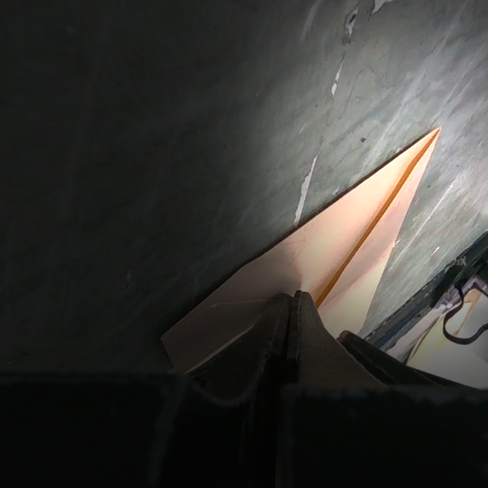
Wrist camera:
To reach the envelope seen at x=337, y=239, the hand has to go right.
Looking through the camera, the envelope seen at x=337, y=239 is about 15.0 cm away.
